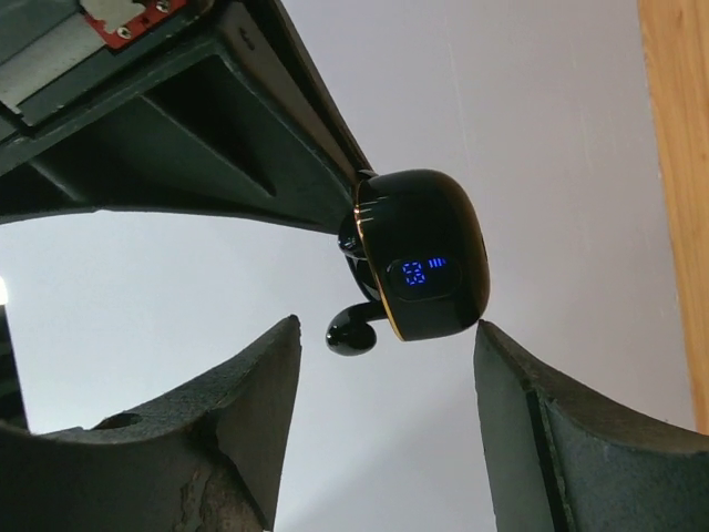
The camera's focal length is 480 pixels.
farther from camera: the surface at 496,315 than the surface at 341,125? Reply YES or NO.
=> YES
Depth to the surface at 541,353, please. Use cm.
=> 61.6 centimetres
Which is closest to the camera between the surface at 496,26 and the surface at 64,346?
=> the surface at 496,26
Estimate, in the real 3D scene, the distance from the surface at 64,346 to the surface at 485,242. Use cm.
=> 62.1 centimetres
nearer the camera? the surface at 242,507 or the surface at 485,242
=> the surface at 242,507
